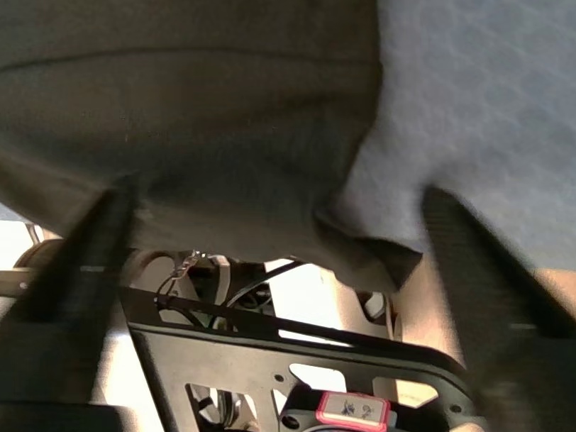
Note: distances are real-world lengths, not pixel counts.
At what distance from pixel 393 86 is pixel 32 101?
0.105 m

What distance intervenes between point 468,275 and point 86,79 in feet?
0.352

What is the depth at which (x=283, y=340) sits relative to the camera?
0.919ft

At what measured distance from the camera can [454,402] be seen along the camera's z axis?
0.249m

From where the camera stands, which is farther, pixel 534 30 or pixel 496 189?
pixel 496 189

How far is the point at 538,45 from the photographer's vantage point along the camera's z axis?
0.095 meters

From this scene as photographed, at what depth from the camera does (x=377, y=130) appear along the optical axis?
4.50 inches

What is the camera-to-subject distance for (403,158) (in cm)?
11.8

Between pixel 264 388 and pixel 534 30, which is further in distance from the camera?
pixel 264 388

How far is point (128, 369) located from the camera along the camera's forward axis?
0.335m

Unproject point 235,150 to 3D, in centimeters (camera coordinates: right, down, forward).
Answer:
(-1.5, -1.8, 12.4)

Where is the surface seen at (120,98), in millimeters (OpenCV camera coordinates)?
(-46, -33, 122)

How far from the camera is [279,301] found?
455 millimetres

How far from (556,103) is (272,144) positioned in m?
0.064

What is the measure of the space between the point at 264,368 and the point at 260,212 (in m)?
0.184

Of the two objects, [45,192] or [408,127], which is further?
[45,192]

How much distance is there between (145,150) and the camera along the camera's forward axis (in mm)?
131

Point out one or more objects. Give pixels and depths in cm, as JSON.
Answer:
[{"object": "garment", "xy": [373, 261], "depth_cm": 14.7}]
